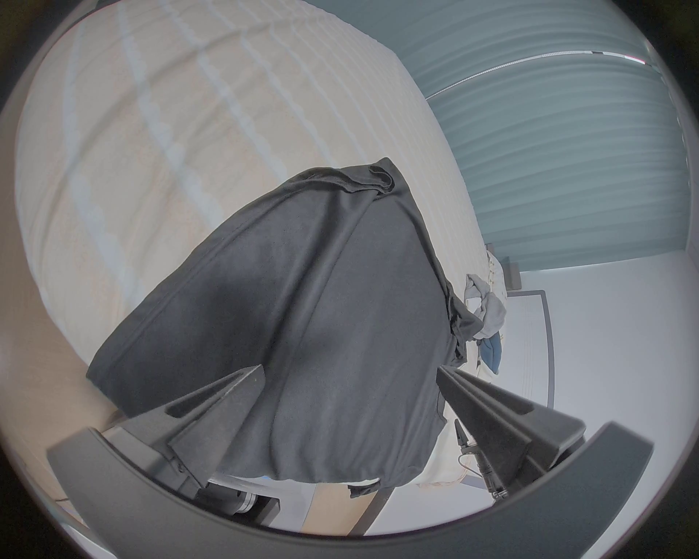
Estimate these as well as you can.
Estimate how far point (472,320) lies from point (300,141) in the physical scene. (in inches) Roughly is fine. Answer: My estimate is 20 in.
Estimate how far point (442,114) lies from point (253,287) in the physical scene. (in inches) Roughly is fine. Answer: My estimate is 63 in.
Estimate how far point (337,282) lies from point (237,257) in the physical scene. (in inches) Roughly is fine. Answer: My estimate is 4 in.
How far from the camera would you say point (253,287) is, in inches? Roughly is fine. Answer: Its depth is about 5 in.
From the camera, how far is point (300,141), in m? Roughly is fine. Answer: Point (300,141) sits about 0.17 m away.
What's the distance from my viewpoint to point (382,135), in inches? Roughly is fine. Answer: Maybe 12 in.
